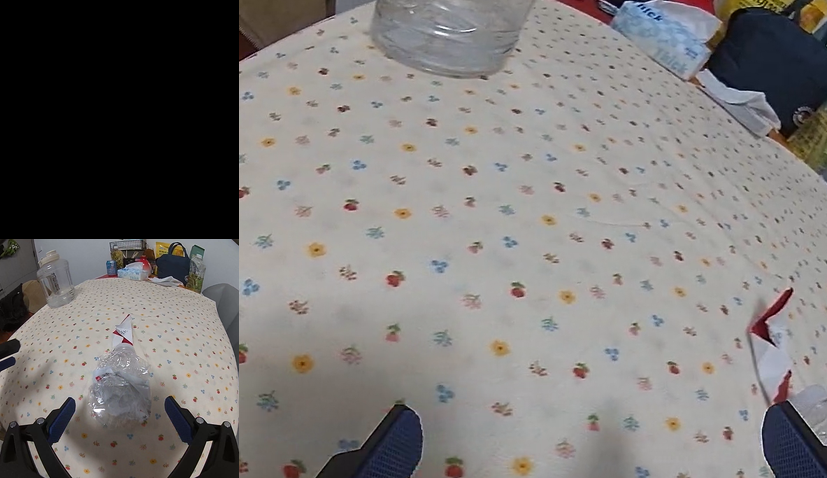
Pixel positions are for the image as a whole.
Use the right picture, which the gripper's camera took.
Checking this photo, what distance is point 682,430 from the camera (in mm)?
179

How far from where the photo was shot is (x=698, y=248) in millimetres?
284

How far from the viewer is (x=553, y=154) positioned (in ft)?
0.925

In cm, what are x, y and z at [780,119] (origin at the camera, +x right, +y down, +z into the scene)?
(42.8, -22.4, 65.2)

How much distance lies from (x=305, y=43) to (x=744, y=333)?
1.191 ft

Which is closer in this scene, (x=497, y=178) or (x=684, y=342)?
(x=684, y=342)

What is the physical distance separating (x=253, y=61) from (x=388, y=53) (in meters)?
0.101

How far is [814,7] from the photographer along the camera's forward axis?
631 mm

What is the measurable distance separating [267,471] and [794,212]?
0.519 metres

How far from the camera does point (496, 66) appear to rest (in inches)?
12.72

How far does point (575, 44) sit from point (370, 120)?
0.310 meters

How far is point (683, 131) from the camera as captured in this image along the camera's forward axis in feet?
1.378

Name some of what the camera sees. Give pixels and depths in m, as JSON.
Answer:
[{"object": "wrapper", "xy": [773, 347], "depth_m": 0.235}]

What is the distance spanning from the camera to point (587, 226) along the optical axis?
0.248m

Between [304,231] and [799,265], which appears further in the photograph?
[799,265]

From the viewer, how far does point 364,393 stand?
137 millimetres

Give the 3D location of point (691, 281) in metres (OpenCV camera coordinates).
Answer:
(0.099, 0.026, 0.257)

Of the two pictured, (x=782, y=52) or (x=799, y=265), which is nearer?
(x=799, y=265)
